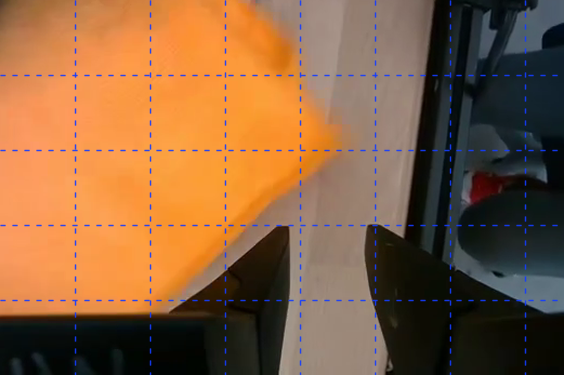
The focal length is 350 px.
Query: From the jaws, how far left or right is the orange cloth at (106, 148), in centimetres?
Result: Best guess: 9.2 centimetres to the left.
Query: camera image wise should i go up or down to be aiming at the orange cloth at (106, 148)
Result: It has to go up to point at the orange cloth at (106, 148).
